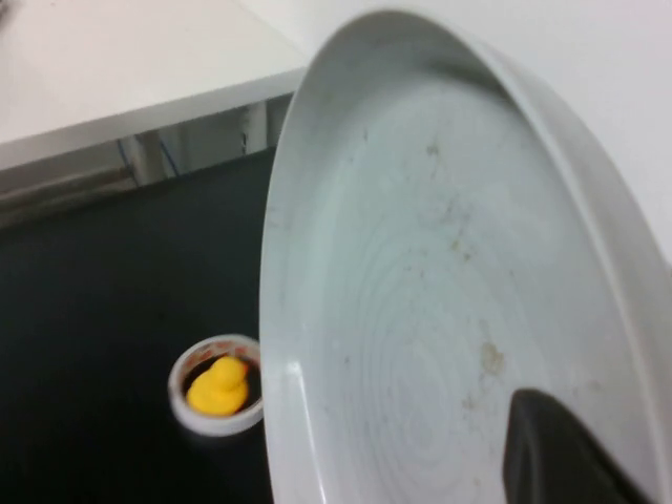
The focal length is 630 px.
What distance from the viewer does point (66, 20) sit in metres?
0.936

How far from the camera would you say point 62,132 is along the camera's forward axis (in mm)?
752

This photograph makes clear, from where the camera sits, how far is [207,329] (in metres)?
0.602

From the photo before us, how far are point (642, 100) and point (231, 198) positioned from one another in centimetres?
43.3

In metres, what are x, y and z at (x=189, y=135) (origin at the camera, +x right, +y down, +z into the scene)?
(-0.220, -0.198, 0.976)

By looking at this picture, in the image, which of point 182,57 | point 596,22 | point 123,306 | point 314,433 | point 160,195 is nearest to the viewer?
point 314,433

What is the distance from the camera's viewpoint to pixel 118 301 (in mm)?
618

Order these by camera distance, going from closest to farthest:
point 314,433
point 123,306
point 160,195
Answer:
point 314,433, point 123,306, point 160,195

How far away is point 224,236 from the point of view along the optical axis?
27.29 inches

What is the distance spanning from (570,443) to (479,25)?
0.584 metres

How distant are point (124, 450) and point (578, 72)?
1.593 ft

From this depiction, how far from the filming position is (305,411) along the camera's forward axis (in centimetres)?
25.2

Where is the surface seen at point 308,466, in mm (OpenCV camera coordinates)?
(-10, 77, 244)

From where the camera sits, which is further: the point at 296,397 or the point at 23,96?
the point at 23,96

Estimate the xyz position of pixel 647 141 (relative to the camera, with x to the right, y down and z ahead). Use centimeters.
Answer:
(24.9, -9.9, 51.1)

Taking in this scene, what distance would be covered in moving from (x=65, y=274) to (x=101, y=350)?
0.352 ft

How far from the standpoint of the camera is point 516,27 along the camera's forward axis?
1.893ft

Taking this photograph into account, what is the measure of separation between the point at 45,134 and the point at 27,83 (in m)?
0.116

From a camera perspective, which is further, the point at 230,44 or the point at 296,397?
the point at 230,44

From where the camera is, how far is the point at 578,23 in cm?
52.4

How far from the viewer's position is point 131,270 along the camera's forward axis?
64.9 centimetres

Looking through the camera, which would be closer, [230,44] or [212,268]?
[212,268]

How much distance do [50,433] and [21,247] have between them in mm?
230
